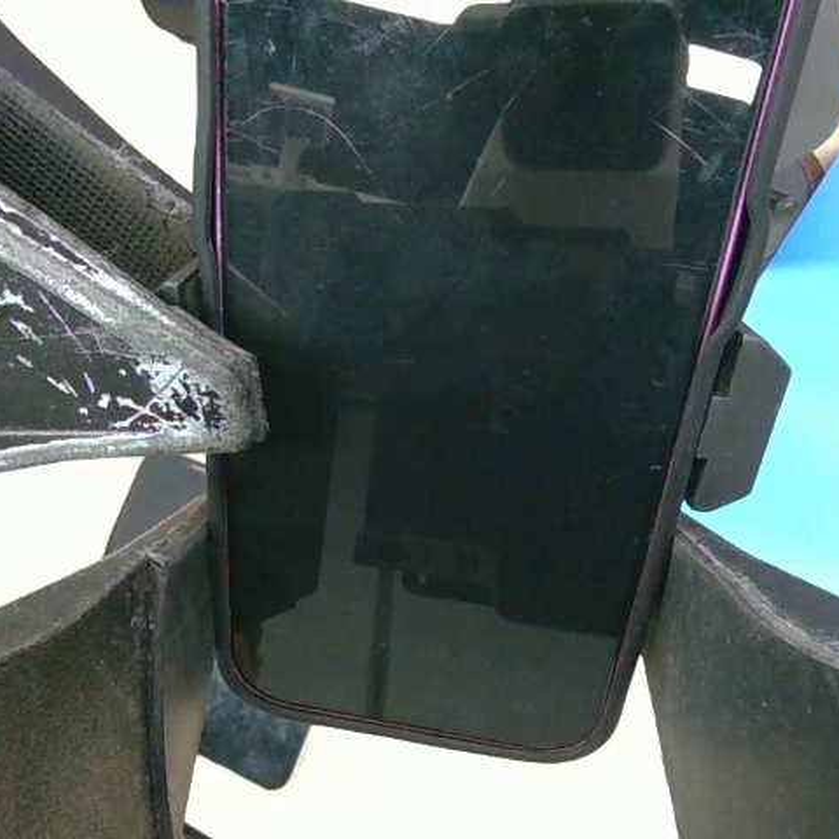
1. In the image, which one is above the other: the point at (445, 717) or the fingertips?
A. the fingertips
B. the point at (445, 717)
A.
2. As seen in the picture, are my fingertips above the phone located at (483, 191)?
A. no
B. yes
A.
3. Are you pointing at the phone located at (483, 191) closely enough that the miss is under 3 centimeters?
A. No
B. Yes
A.
